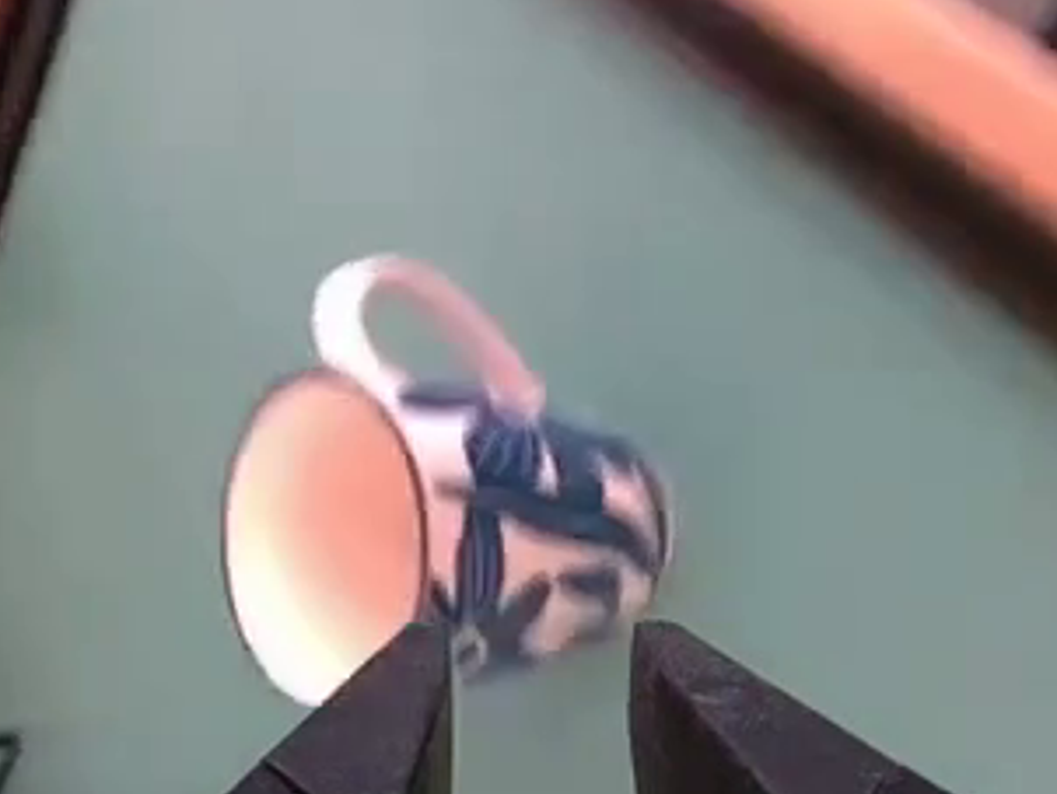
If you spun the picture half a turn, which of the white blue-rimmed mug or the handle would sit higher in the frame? the white blue-rimmed mug
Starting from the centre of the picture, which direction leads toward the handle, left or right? left
